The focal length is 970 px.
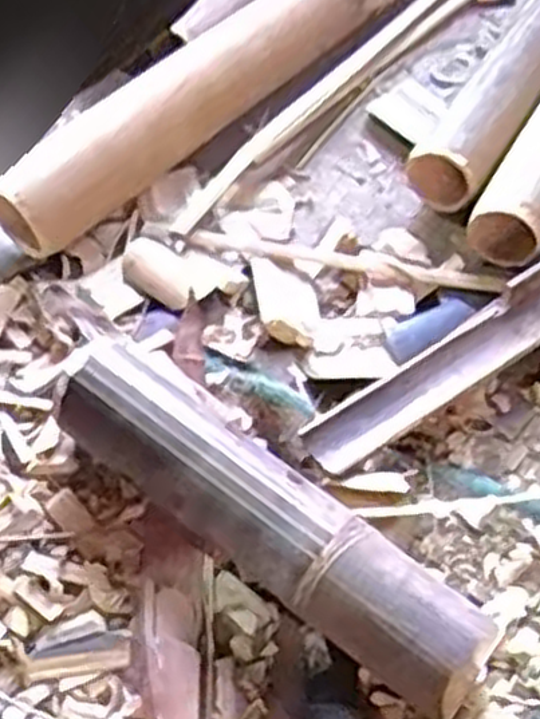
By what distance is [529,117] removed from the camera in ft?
2.081

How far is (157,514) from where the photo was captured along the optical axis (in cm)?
53.7

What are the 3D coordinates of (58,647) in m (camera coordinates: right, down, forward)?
(-0.108, 0.148, 0.496)

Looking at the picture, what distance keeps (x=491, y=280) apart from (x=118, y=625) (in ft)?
0.997

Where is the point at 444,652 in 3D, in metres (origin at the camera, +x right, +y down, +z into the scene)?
(0.080, 0.135, 0.437)

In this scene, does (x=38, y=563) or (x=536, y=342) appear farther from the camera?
(x=536, y=342)

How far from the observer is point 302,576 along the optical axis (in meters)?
0.463

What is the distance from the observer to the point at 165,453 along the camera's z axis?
495 millimetres

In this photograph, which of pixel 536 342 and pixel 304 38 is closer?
pixel 536 342

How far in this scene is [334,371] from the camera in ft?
1.932

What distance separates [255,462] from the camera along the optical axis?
492mm

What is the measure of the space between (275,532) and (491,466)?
15.1 centimetres

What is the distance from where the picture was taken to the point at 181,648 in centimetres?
48.8

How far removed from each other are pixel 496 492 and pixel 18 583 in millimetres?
265

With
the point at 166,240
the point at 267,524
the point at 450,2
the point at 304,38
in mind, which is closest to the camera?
the point at 267,524

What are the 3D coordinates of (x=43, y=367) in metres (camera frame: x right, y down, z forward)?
(-0.135, 0.006, 0.587)

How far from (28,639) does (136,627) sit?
0.055m

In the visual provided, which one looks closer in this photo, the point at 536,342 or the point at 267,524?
the point at 267,524

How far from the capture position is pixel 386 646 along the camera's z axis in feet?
1.466

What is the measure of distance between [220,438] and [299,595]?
0.090 metres

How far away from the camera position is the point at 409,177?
67.2 cm

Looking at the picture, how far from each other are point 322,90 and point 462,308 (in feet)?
0.748

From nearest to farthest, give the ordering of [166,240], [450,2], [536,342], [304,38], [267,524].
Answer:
[267,524] → [536,342] → [166,240] → [304,38] → [450,2]
